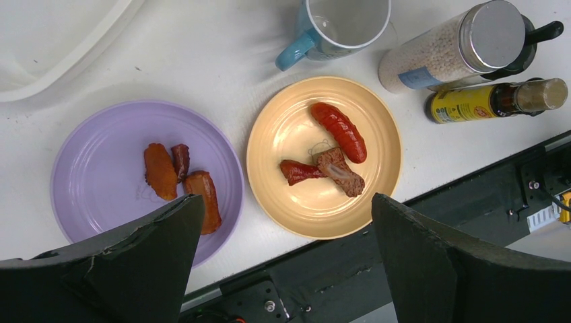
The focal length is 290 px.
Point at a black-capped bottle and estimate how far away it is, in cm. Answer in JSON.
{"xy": [500, 100], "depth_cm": 29.8}
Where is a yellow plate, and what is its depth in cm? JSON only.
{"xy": [310, 206], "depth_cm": 37.5}
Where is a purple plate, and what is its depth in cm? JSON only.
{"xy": [104, 196], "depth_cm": 32.5}
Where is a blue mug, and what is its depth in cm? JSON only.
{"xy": [339, 25], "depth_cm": 34.3}
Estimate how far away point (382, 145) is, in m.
0.385
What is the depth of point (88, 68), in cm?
31.5
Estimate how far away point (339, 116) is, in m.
0.350
